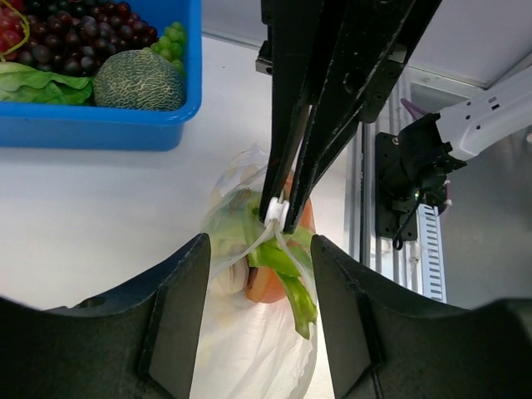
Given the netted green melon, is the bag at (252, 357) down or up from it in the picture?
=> down
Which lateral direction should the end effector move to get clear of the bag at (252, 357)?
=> right
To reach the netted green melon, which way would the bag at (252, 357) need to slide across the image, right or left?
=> left
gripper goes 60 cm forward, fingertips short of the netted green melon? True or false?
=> false
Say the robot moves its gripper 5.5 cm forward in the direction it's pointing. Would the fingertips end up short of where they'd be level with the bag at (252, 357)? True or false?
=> false
